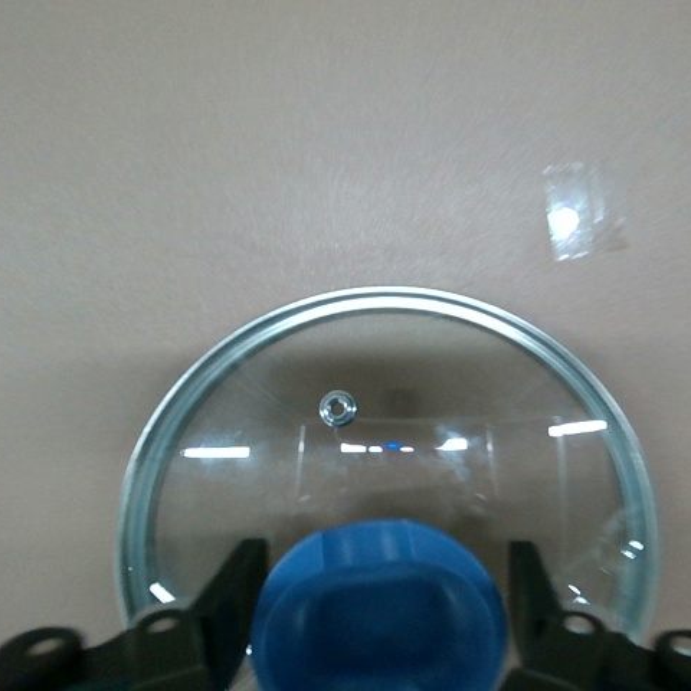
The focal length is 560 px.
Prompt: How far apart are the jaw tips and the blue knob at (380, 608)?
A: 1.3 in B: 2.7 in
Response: A

